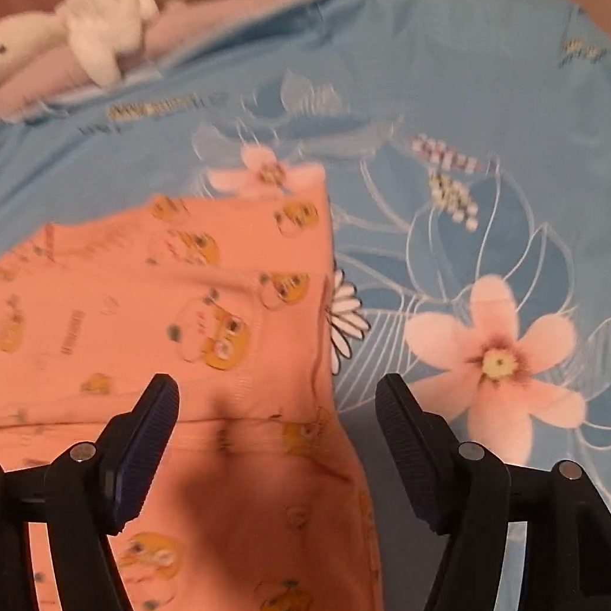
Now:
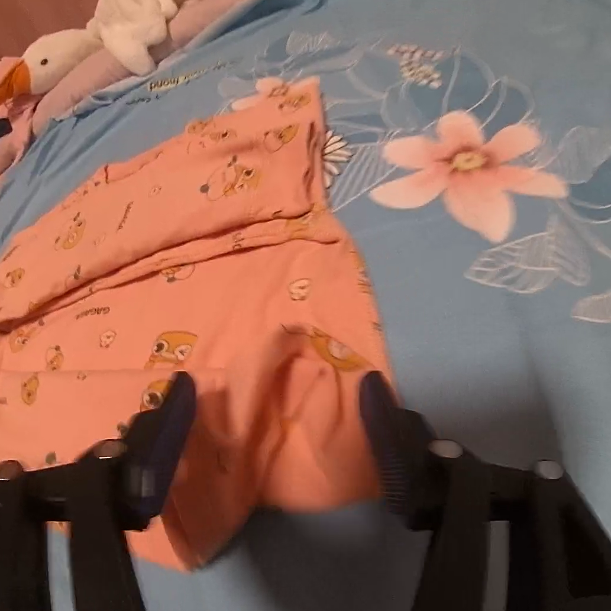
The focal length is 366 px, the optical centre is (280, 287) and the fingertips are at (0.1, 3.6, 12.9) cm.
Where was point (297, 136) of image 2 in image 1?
[306, 301]
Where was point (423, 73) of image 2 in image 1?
[456, 197]
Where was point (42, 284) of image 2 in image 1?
out of view
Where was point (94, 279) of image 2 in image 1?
[41, 424]
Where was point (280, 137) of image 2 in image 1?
[282, 292]
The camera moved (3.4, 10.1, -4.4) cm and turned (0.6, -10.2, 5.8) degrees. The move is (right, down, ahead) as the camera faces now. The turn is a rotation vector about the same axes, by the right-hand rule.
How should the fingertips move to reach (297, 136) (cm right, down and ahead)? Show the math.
Same point in image 1: (306, 301)
Lens distortion: small
Corrected for the turn = (306, 301) rotated by (-0.6, 10.2, -5.8) degrees = (374, 299)
Parallax in y = 299 - 136 = 163 px
Pixels from centre = 299 - 287 = 12 px
Depth = (focal length * move down - pixels from centre * move ahead) / parallax = (366 * 10.1 - 12 * (-4.4)) / 163 = (3696.6 - (-52.8)) / 163 = 3749.4 / 163 = 23.0 cm
Right of the camera ~ 1.1 cm
Down from the camera ~ -10.0 cm
From the fingertips = (right, down, depth) - fingertips = (1.1, -10.0, 23.0) - (0.1, 3.6, 12.9) = (1.0, -13.6, 10.1) cm
Between the fingers? no
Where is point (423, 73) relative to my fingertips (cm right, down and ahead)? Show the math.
Same point in image 1: (456, 197)
Lens distortion: too large to triangulate
Depth by eye ~ 24.2 cm
Right of the camera ~ 11.5 cm
Down from the camera ~ -17.2 cm
From the fingertips = (right, down, depth) - fingertips = (11.5, -17.2, 24.2) - (0.1, 3.6, 12.9) = (11.4, -20.8, 11.3) cm
Between the fingers? no
